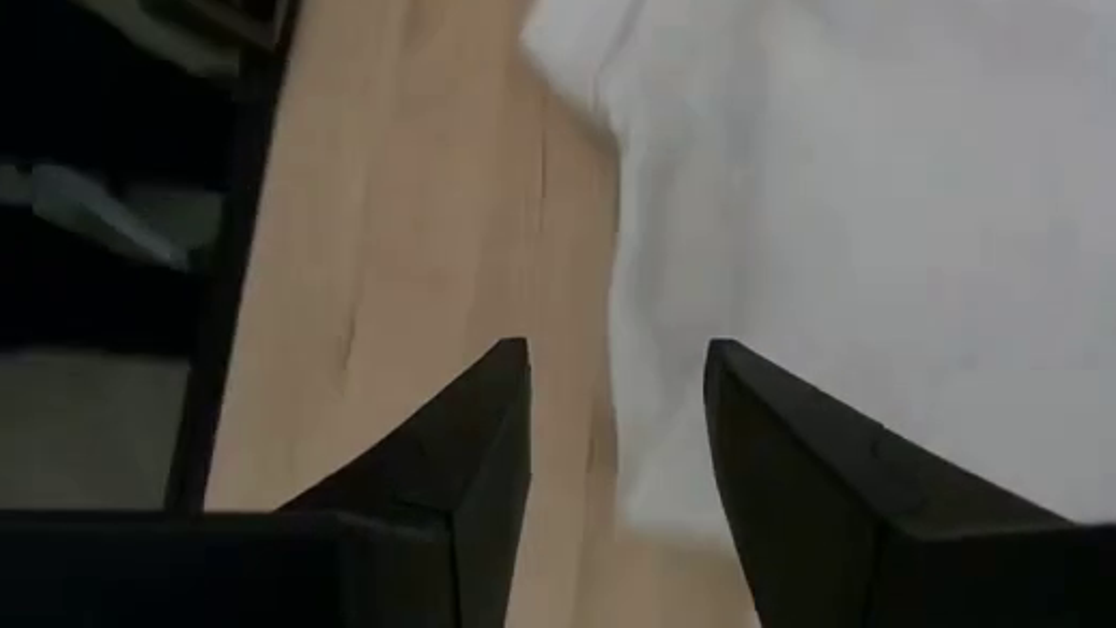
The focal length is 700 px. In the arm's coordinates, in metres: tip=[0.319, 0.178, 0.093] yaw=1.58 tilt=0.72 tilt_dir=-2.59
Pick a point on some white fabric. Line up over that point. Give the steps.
White fabric: at (895, 46)
Where the gripper would land: (729, 386)
Offset right in the image ≈ 0.053 m
Offset up in the image ≈ 0.094 m
Image right, in the arm's axes = (cos(yaw), sin(yaw)) = (cos(1.58), sin(1.58)) = (-0.009, 1.000)
Image up, in the arm's axes = (-sin(yaw), cos(yaw)) = (-1.000, -0.009)
Move = offset right × image right + offset up × image up = 0.053 × (-0.009, 1.000) + 0.094 × (-1.000, -0.009) = (-0.094, 0.052) m
New position = tip + move = (0.319, 0.178) + (-0.094, 0.052) = (0.225, 0.230) m
Length of the move = √((-0.094)² + 0.052²) = 0.107 m
Already lined up (within 0.02 m)? 0.107 ≥ 0.02, so no
